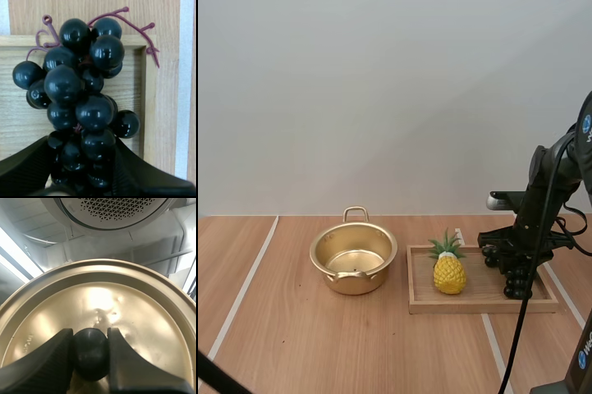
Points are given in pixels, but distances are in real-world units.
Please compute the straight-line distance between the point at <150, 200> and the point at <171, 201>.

The Euclidean distance from the point at <150, 200> to the point at <171, 201> measures 0.19 m.

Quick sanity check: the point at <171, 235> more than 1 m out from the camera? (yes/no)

Yes

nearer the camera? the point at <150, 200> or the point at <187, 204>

Comparing the point at <150, 200> with the point at <187, 204>, the nearer to the camera is the point at <150, 200>.

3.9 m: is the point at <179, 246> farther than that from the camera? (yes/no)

No

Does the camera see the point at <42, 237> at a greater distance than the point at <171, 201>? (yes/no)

Yes

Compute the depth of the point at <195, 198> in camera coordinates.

In camera coordinates, the point at <195, 198> has a depth of 1.85 m.

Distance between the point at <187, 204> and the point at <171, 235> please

The point at <187, 204> and the point at <171, 235> are 0.42 m apart.

